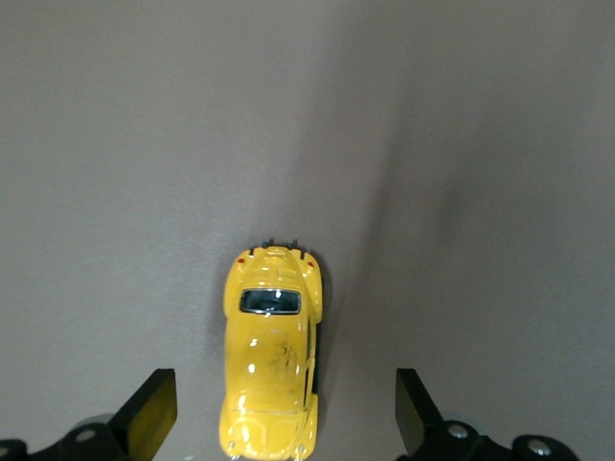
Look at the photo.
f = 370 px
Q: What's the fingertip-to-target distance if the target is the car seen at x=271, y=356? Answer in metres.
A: 0.011 m.
